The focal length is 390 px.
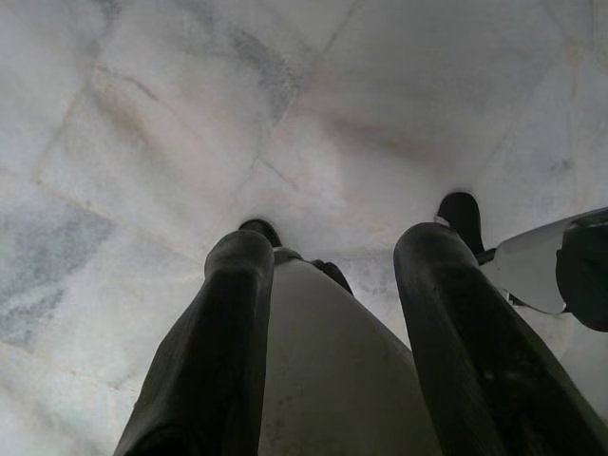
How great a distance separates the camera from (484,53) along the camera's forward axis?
0.59 m

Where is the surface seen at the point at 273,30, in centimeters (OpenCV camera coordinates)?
(-4.8, -28.9, 56.3)

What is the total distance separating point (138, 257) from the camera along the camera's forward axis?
0.59 metres

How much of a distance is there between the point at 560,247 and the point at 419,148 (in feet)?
1.03

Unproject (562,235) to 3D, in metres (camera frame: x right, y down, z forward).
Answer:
(0.213, 0.005, 0.320)

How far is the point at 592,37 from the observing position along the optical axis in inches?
23.69

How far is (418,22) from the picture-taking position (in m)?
0.58

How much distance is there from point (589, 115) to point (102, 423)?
0.92 meters

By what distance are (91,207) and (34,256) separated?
0.11 meters

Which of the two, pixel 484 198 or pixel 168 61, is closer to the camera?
pixel 168 61

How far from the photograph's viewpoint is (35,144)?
21.96 inches

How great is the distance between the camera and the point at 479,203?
62.4 centimetres

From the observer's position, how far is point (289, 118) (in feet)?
1.90

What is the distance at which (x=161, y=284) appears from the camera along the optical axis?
0.60 metres

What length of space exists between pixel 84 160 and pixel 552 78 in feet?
2.38

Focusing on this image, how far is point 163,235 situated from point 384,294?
14.05 inches

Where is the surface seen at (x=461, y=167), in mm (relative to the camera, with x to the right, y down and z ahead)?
(245, -97, 610)

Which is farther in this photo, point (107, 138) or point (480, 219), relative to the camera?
point (480, 219)

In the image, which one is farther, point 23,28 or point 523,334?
point 23,28

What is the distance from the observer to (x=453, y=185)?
0.61 m

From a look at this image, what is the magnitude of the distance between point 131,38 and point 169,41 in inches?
2.08
